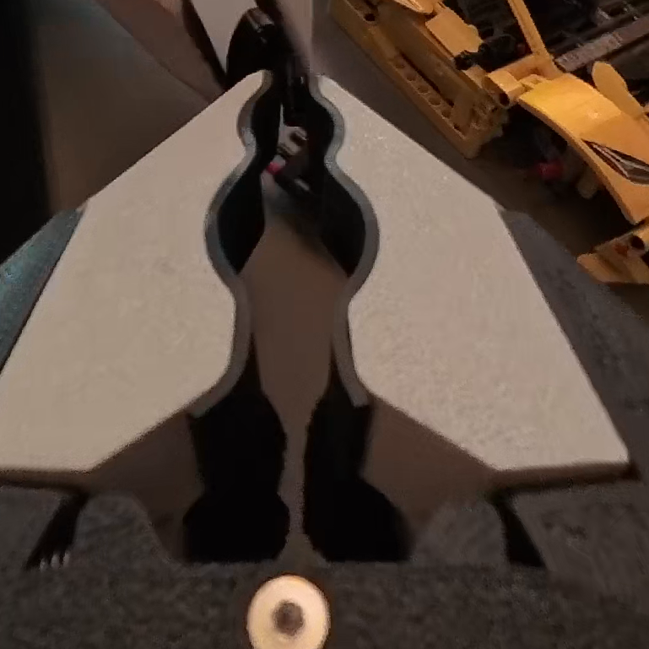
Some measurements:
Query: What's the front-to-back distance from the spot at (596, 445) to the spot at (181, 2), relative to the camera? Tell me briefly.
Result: It's 65 millimetres farther away.
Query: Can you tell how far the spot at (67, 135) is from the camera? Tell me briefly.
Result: 258 millimetres.
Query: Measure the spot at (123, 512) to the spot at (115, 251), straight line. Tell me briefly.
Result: The distance is about 36 millimetres.
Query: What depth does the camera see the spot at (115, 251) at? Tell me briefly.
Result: That's 88 millimetres.
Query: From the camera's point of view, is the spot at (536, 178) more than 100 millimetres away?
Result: Yes.
